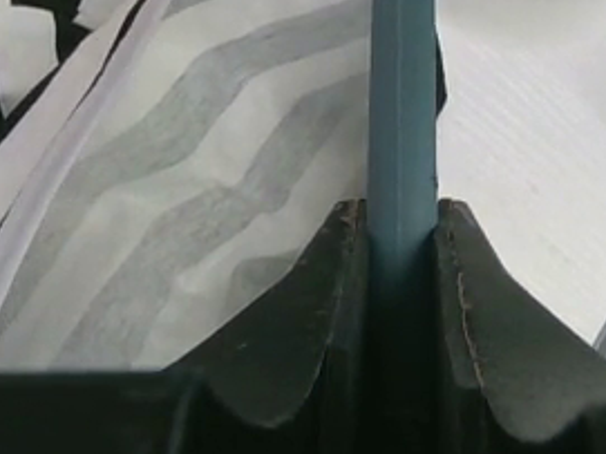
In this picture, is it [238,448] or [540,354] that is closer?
[238,448]

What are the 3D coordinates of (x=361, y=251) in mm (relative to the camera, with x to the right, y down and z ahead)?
(8, 3, 122)

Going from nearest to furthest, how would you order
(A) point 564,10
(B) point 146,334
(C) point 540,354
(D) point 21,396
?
(D) point 21,396 < (C) point 540,354 < (B) point 146,334 < (A) point 564,10

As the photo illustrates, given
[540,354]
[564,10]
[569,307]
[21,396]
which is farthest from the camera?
[564,10]

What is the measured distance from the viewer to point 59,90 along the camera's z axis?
0.232 metres

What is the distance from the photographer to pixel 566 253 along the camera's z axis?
14.73 inches

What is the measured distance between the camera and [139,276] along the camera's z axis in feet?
0.909

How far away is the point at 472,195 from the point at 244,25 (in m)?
0.146

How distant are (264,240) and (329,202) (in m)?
0.026

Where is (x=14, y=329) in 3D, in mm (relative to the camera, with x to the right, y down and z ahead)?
(-77, 27, 249)

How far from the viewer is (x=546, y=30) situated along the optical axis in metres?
0.407

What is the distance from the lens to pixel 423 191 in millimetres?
125

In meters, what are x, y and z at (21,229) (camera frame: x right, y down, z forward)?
(-0.066, 0.000, 0.217)

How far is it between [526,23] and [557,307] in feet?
0.449

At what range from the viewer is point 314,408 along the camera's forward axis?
2.76 inches

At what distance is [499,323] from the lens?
95 millimetres

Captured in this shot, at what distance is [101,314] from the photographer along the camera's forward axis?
0.871ft

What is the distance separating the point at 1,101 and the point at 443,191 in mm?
187

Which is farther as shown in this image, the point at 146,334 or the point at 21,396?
the point at 146,334

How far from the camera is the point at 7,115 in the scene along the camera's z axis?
246mm

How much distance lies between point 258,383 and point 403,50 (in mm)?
66

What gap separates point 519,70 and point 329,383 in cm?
34.1
